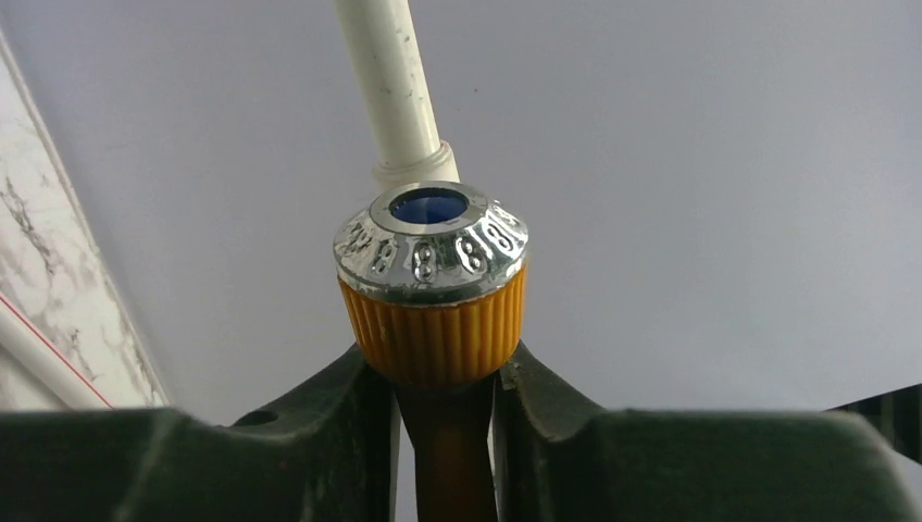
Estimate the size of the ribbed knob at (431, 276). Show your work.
Real size ~ 4.3 cm
Opposite edges: (431, 182), (431, 386)
Size in pixels = 386 - 182 = 204 px
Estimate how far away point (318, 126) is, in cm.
56.8
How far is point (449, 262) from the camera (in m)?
0.083
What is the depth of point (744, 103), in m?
0.611
